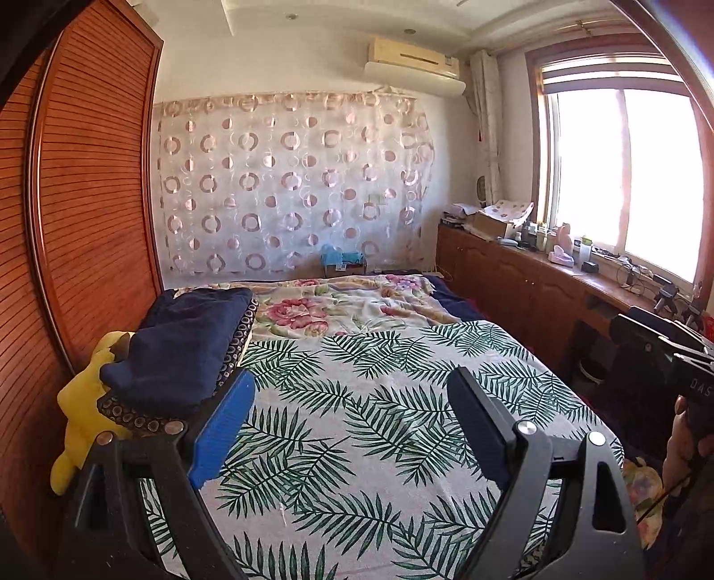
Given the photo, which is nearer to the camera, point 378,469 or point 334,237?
point 378,469

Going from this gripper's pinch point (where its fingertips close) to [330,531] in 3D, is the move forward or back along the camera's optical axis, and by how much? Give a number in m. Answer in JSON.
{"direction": "forward", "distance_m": 0.070}

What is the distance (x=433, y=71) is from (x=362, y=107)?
0.653 m

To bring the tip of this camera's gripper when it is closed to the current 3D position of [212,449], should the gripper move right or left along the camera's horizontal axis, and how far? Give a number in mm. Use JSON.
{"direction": "left", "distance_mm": 43}

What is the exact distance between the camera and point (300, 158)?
5.944 feet

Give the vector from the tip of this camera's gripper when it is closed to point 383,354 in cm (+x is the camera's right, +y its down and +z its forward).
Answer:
(5.7, 5.8, 34.2)

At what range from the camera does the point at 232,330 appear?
367 mm

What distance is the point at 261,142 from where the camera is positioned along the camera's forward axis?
67.12 inches

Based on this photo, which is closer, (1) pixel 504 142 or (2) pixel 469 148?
(1) pixel 504 142

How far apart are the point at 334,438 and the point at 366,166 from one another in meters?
2.001

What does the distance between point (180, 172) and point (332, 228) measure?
128.9 centimetres

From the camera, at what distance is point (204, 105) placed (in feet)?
4.826

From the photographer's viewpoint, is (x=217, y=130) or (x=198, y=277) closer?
(x=217, y=130)

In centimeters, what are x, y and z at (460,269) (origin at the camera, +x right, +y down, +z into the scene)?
(82.8, -23.5, 198.4)

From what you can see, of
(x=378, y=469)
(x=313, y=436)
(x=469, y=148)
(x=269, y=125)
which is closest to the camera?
(x=378, y=469)

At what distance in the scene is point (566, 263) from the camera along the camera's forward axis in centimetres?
122.5

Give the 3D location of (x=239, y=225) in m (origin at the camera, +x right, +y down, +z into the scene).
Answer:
(-0.836, -0.563, 1.906)

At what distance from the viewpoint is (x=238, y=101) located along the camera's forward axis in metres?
1.530

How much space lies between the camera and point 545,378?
0.376 meters

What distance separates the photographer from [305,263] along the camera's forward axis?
2.120m

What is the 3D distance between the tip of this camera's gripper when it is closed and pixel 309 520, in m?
0.204

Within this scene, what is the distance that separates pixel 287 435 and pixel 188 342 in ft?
0.559

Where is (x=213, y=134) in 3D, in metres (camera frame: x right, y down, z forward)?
(-1.009, -1.227, 1.587)

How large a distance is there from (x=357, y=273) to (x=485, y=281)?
35.77 inches

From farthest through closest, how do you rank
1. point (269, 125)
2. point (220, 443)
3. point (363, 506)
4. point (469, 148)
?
1. point (469, 148)
2. point (269, 125)
3. point (363, 506)
4. point (220, 443)

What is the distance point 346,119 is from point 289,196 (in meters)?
0.739

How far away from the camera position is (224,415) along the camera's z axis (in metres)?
0.082
